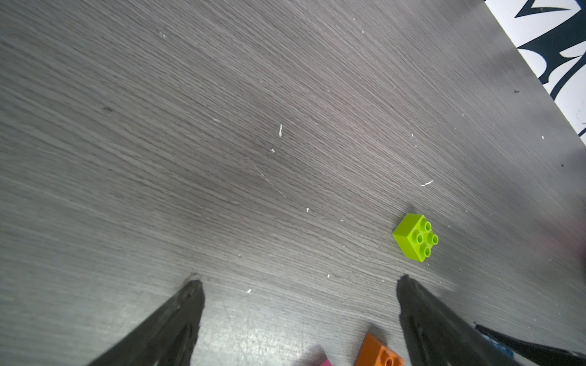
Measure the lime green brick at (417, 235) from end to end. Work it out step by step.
Actual span: about 3.8 cm
Edge pixels: (402, 250), (430, 223)
Span in the image = sqrt((430 - 402)^2 + (250 - 223)^2) = 39 px
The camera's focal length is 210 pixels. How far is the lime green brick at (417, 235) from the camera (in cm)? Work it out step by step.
Depth = focal length * actual span / span in the image = 210 * 3.8 / 39 = 20.5 cm
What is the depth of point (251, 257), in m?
0.153
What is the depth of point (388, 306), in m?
0.201
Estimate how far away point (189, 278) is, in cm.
13.5
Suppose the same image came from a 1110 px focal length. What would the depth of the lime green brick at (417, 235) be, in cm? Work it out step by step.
Depth = focal length * actual span / span in the image = 1110 * 3.8 / 39 = 108.2 cm
